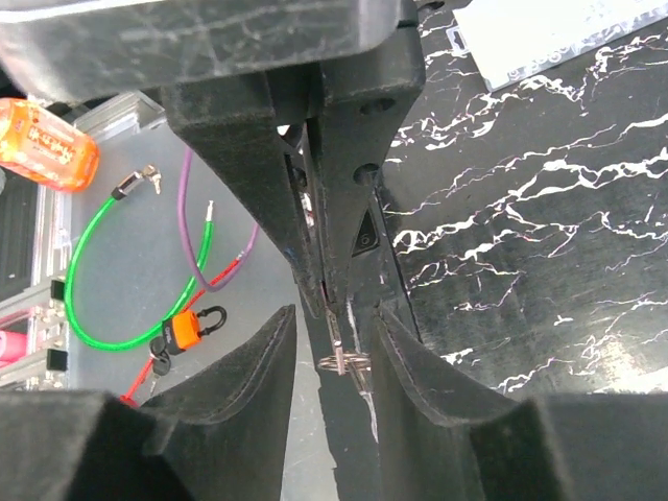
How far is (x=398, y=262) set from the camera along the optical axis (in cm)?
50.0

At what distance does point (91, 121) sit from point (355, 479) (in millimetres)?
752

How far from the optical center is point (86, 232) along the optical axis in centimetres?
70.9

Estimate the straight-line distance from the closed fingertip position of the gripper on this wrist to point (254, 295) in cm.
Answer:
42.3

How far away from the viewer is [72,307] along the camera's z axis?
0.680 m

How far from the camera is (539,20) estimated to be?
1.599 ft

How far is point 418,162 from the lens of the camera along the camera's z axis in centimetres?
52.7

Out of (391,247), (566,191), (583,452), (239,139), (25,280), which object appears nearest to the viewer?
(583,452)

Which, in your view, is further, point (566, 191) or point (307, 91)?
point (566, 191)

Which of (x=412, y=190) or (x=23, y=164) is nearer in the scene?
(x=412, y=190)

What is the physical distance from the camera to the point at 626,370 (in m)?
0.382

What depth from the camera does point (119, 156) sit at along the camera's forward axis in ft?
2.471

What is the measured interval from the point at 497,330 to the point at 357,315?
0.483 ft

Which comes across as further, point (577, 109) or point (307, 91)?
point (577, 109)

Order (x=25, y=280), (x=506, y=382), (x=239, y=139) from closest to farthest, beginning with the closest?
(x=239, y=139) → (x=506, y=382) → (x=25, y=280)

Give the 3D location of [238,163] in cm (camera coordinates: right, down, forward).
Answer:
(-2.3, -2.1, 10.9)

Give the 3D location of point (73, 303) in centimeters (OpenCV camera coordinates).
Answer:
(-39.5, 8.0, 68.4)

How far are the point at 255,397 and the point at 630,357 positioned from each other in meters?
0.415

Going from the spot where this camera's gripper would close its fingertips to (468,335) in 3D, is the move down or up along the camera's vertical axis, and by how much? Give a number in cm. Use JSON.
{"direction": "down", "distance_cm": 6.3}

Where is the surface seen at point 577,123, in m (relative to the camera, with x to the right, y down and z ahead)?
(0.253, -0.132, 0.466)

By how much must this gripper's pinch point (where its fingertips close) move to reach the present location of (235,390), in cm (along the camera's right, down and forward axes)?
(-1.6, 0.4, -7.1)

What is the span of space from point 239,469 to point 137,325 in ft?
2.030

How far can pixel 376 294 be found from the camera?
19.65 inches

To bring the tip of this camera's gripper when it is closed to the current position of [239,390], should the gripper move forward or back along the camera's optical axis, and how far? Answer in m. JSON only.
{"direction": "back", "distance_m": 0.071}

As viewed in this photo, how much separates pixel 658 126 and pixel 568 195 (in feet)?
0.347

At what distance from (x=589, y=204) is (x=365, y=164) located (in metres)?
0.395

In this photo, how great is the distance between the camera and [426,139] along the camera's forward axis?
532mm
